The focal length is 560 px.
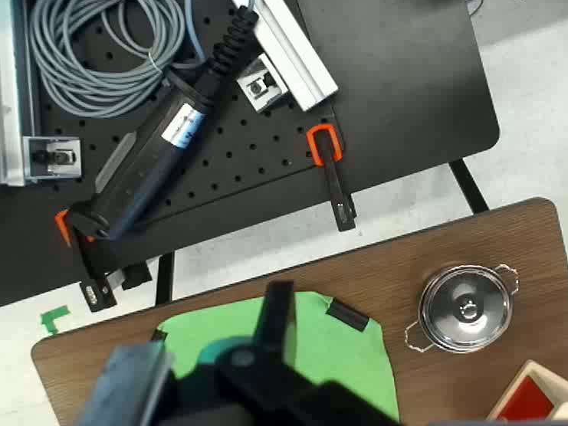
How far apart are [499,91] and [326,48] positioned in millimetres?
788

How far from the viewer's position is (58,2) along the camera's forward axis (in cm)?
57.1

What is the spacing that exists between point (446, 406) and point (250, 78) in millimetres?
436

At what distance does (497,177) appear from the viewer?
1.249 metres

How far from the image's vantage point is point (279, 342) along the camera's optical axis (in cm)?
12.4

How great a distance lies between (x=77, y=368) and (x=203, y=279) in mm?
659

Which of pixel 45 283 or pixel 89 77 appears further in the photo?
pixel 45 283

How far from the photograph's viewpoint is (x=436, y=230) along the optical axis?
62.8cm

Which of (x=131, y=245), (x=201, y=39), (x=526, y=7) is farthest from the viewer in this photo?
(x=526, y=7)

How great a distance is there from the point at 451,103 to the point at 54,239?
441mm

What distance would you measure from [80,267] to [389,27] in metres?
0.397

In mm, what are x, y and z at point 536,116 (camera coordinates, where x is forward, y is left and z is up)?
(1222, -571, 219)

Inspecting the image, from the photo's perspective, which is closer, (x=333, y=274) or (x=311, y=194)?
(x=311, y=194)

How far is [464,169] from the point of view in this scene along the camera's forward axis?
3.694 feet

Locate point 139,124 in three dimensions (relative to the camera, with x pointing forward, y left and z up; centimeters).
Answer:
(59.7, 14.3, 8.9)

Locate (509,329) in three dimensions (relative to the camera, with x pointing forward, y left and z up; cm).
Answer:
(62.1, -26.1, -13.5)

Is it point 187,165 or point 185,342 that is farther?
point 185,342

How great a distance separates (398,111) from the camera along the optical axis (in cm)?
58.0

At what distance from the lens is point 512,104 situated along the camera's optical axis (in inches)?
48.23

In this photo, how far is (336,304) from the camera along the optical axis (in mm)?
645

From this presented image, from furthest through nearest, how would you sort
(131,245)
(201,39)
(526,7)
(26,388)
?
1. (26,388)
2. (526,7)
3. (131,245)
4. (201,39)

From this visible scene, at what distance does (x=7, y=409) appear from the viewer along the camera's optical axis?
1.461 m

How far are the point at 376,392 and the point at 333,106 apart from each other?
0.339 metres
